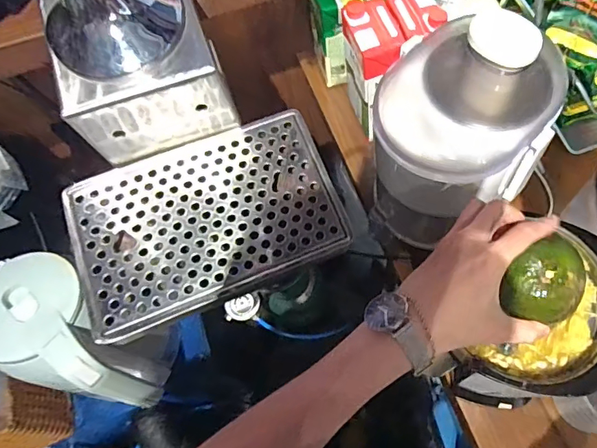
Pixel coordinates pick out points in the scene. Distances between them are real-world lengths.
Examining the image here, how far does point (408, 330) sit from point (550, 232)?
0.14 metres

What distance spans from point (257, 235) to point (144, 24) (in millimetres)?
200

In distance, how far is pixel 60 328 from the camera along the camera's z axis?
58.8 cm

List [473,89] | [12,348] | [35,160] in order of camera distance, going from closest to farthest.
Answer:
[473,89]
[12,348]
[35,160]

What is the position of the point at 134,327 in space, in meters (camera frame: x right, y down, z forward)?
(-0.135, 0.087, 0.432)

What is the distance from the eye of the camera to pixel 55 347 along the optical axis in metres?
0.58

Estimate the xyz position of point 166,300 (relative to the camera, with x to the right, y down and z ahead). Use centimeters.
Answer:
(-11.1, 6.6, 43.6)

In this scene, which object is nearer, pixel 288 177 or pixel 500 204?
pixel 500 204

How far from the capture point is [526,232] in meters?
0.33

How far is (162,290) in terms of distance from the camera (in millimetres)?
439

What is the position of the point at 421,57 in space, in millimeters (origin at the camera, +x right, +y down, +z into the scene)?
(148, -197, 530)

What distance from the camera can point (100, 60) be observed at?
0.40 meters

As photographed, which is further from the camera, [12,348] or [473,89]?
[12,348]

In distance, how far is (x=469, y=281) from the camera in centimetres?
31.5

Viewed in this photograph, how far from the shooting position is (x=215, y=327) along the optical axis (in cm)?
109.7

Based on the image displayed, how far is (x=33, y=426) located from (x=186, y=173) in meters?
0.49

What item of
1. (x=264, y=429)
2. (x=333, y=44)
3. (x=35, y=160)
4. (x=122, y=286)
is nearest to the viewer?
(x=264, y=429)

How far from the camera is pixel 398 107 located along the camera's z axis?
0.55 metres

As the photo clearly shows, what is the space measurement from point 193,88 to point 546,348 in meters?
0.39

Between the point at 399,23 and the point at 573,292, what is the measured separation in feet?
1.32

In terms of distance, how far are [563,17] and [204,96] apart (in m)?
0.42

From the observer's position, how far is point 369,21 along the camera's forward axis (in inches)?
23.21

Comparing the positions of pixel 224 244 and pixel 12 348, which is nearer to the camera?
pixel 224 244
